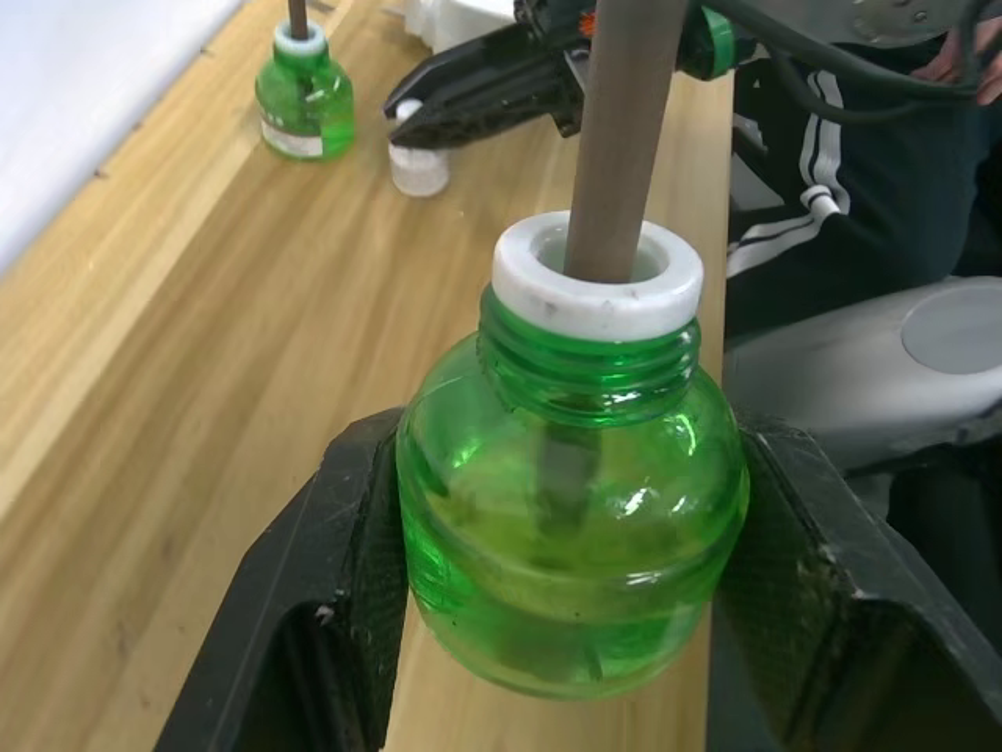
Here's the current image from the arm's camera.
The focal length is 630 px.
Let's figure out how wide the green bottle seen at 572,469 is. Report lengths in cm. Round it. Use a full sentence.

A grasp on the green bottle seen at 572,469 requires a jaw opening of about 4 centimeters.

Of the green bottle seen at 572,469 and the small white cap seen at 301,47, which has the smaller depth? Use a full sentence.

Of the small white cap seen at 301,47 and the green bottle seen at 572,469, the one nearer the lens is the green bottle.

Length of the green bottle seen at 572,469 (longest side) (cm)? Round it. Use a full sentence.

The physical length of the green bottle seen at 572,469 comes to roughly 6 centimeters.

